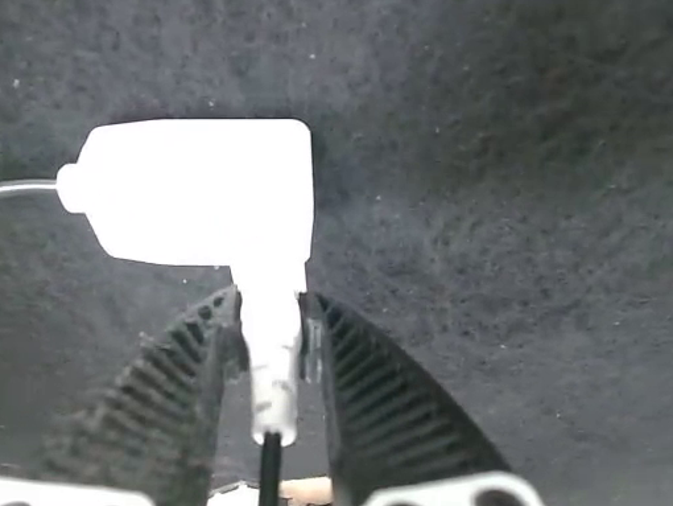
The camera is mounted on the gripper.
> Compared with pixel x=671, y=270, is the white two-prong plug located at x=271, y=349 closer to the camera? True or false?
True
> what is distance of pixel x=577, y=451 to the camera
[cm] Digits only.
23.0
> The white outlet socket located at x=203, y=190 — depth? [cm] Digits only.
12.7
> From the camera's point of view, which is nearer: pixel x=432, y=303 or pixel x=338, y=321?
pixel x=338, y=321
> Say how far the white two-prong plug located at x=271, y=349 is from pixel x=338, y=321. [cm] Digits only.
1.6
